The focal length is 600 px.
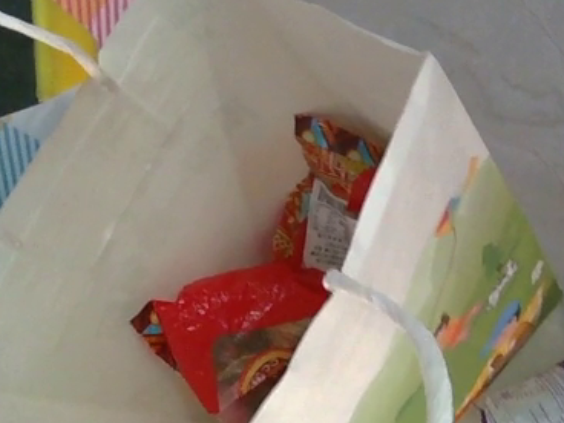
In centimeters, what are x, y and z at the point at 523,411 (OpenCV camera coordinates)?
(12.9, 10.7, 30.7)

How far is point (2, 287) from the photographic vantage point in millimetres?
247

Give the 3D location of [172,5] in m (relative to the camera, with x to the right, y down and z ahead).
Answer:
(-0.043, -0.081, 0.246)

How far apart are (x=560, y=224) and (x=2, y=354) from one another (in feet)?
1.096

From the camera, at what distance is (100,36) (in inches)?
23.33

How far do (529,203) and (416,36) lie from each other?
0.174 metres

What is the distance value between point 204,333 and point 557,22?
0.345 metres

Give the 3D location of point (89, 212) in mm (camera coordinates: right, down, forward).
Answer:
(-82, 1, 264)

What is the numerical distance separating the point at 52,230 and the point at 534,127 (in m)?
0.326

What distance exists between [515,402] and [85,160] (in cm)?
24.7

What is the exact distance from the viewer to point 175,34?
254 mm

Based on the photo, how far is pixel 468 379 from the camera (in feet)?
0.988

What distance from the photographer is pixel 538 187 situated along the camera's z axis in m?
0.404

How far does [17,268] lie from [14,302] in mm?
14

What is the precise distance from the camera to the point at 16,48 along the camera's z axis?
200 millimetres

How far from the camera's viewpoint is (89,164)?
25.7cm

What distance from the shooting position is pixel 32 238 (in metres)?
0.252

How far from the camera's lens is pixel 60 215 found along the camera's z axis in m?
0.255
